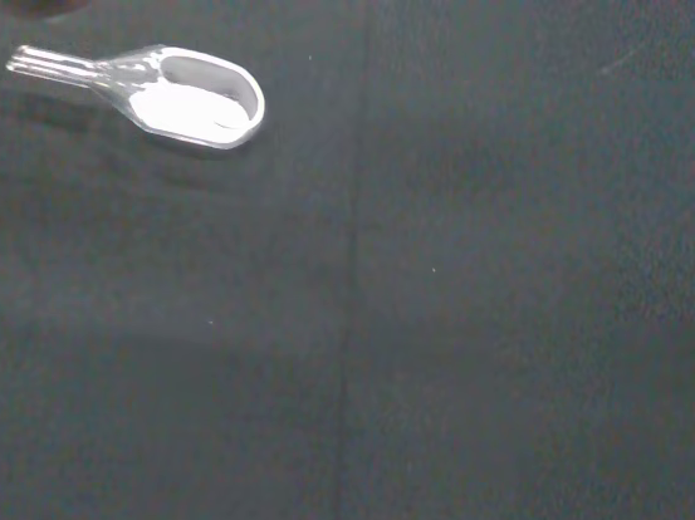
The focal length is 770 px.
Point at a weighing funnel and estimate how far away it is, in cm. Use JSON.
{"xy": [186, 99], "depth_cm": 32.9}
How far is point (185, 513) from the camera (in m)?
0.264
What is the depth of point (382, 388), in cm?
29.2
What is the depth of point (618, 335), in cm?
31.4
